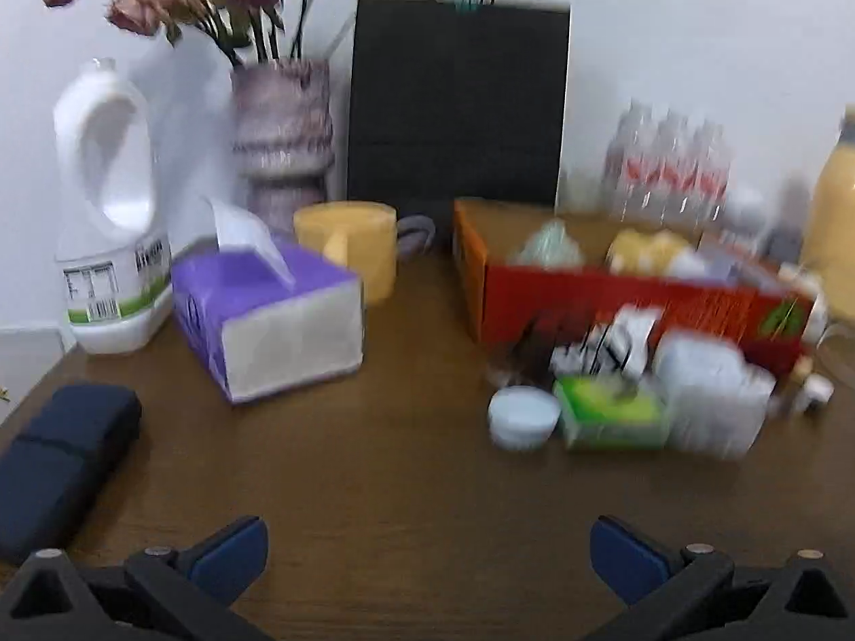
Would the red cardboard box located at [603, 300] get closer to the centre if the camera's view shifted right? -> yes
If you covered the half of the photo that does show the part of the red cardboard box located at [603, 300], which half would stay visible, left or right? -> left
